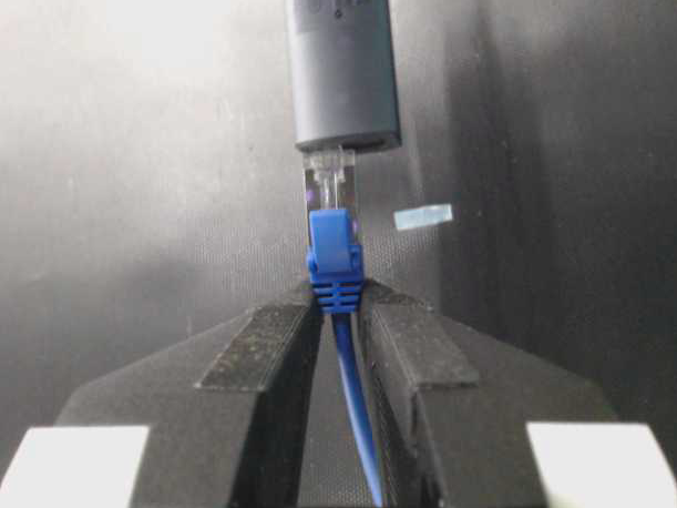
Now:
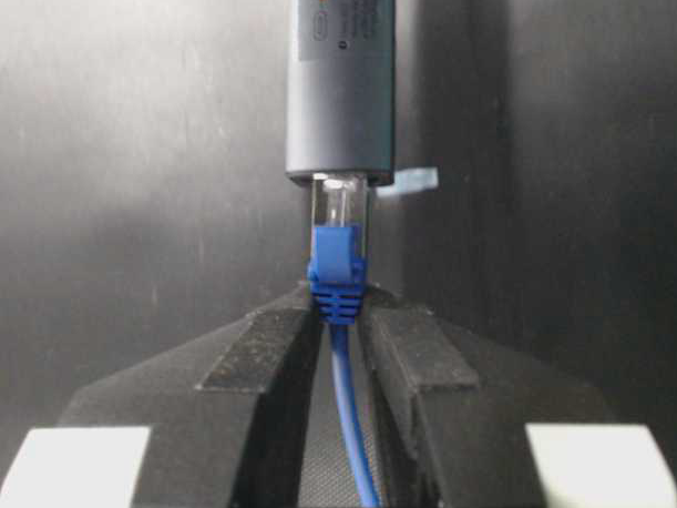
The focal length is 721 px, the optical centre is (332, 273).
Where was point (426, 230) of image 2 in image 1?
[442, 261]
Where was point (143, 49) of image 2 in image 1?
[181, 104]
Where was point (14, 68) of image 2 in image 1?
[65, 124]
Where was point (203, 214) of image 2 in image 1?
[234, 251]
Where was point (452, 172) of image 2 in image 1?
[465, 208]
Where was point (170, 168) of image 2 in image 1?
[204, 210]
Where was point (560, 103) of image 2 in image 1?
[564, 142]
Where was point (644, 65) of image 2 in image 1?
[641, 106]
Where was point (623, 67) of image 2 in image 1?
[622, 107]
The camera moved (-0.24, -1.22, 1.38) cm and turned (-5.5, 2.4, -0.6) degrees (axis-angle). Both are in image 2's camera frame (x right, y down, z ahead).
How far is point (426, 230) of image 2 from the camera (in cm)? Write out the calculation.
Match in image 1: (442, 261)
Lens distortion: small
Corrected for the turn = (442, 261) rotated by (5.5, -2.4, 0.6) degrees = (412, 193)
Shift in y = 193 - 230 = -37 px
Pixels from centre = 193 - 273 = -80 px
Depth = (focal length · move down - pixels from centre · move ahead) / shift = (721 · (-1.22) - (-80) · 1.38) / (-37) = (-879.62 - (-110.4)) / (-37) = -769.22 / (-37) = 20.8 cm
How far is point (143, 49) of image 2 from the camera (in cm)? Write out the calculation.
Match in image 1: (181, 104)
Lens distortion: small
Corrected for the turn = (181, 104) rotated by (5.5, -2.4, 0.6) degrees = (147, 25)
Shift in y = 25 - 49 = -24 px
Pixels from centre = 25 - 273 = -248 px
Depth = (focal length · move down - pixels from centre · move ahead) / shift = (721 · (-1.22) - (-248) · 1.38) / (-24) = (-879.62 - (-342.24)) / (-24) = -537.38 / (-24) = 22.4 cm
